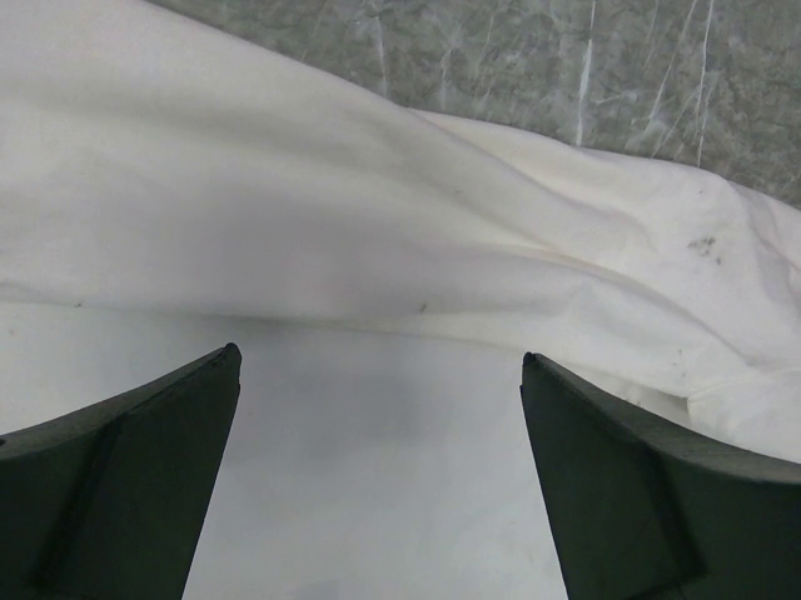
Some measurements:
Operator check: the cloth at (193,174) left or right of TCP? Left.
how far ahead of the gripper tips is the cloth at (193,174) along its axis About 3.5 inches.
